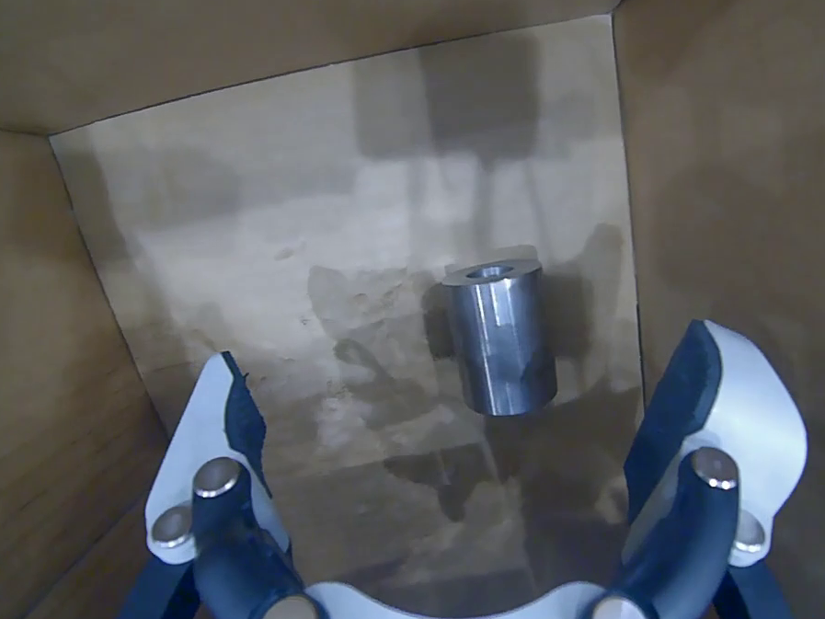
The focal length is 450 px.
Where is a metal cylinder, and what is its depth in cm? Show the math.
Position in the image: (497, 339)
Edges: (489, 262), (516, 415)
Span in pixels = √((516 - 489)² + (415 - 262)²) = 155 px
Real span ≈ 5.9 cm
Depth = focal length · real span / span in pixels = 450 · 5.9 / 155 = 17.1 cm
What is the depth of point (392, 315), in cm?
19.0
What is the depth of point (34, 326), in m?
0.151
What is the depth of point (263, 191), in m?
0.172
